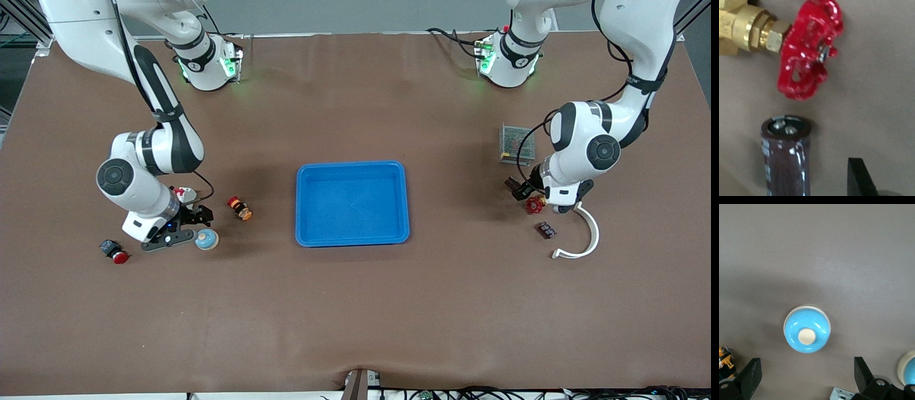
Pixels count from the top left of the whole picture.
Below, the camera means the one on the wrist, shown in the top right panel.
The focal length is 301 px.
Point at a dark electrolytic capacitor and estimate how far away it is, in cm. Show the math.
Location: (788, 171)
Edge pixels: (765, 172), (809, 171)
Size in pixels = √((809 − 765)² + (172 − 171)²) = 44 px
Physical size ≈ 2.5 cm
Depth = focal length × physical size / size in pixels = 301 × 2.5 / 44 = 17.1 cm
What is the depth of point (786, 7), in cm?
16.6
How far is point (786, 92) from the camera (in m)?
0.135
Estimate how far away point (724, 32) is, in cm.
15.1
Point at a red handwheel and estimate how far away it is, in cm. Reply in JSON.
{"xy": [806, 48], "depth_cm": 12.5}
